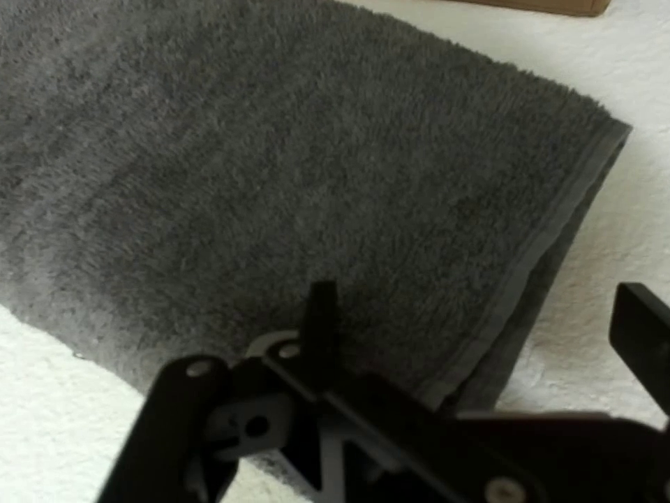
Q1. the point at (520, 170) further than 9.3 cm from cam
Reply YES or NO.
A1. YES.

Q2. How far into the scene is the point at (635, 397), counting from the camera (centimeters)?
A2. Roughly 18.6 cm from the viewpoint.

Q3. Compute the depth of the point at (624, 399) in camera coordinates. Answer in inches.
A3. 7.3 in.

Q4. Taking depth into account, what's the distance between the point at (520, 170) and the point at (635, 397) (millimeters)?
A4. I'd say 99 mm.

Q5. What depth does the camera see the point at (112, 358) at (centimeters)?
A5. About 16.4 cm.

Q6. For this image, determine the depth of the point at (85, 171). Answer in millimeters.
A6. Around 193 mm.

